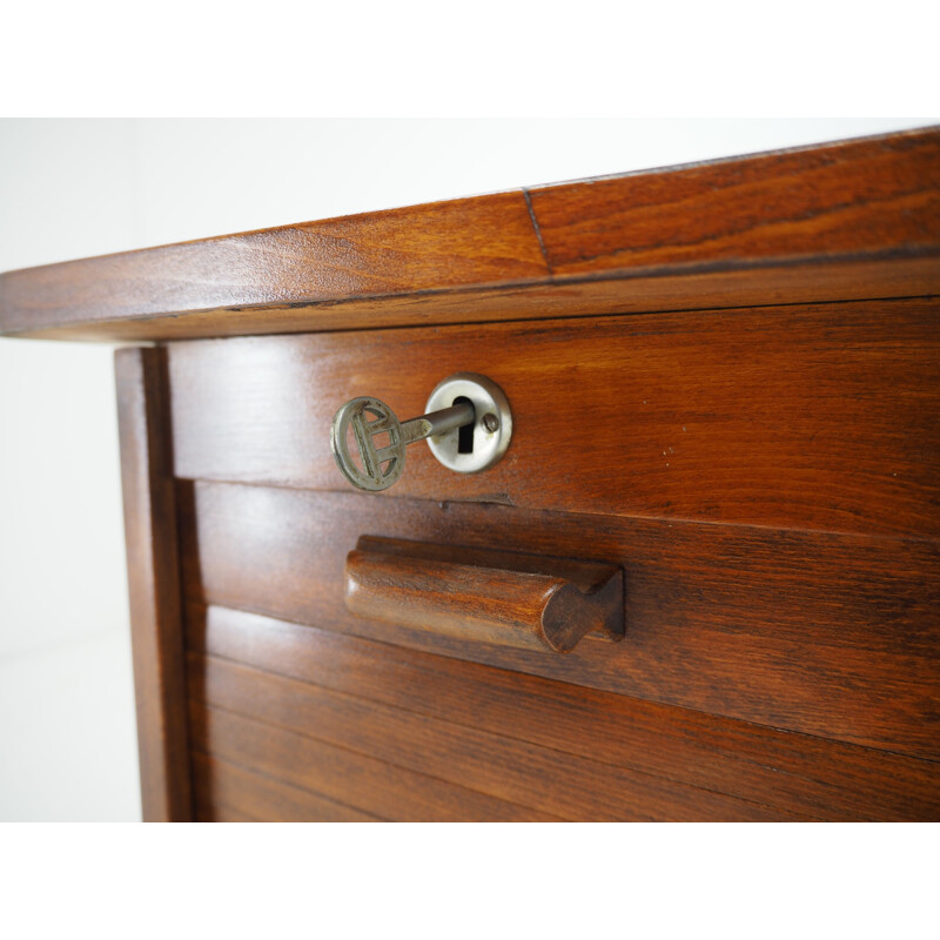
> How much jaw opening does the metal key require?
Around 0.023 m.
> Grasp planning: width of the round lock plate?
Around 0.030 m.
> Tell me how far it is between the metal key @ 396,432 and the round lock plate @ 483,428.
Around 0.037 m.
